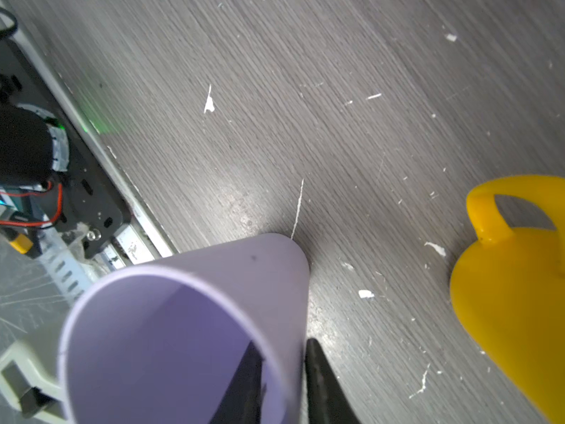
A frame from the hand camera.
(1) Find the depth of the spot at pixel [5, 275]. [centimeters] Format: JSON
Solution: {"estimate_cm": 25.5}
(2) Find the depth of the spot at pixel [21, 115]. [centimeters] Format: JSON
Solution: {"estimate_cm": 19.3}
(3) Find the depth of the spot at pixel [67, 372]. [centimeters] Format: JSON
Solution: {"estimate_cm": 8.5}
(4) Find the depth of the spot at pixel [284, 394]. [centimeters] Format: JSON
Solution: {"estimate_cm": 6.4}
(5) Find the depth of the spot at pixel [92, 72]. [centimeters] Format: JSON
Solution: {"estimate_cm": 21.6}
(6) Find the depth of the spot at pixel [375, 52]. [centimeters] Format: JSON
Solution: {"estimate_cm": 16.8}
